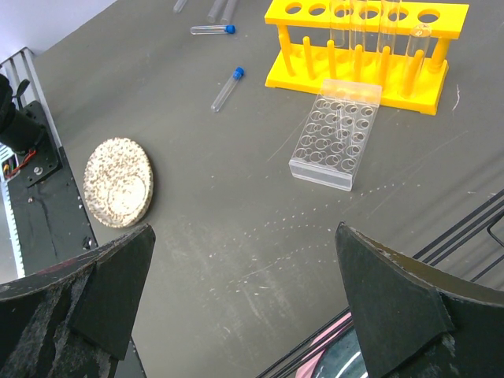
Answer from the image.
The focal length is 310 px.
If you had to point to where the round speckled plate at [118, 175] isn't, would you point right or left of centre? right
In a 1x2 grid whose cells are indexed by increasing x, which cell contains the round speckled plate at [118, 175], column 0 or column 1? column 0
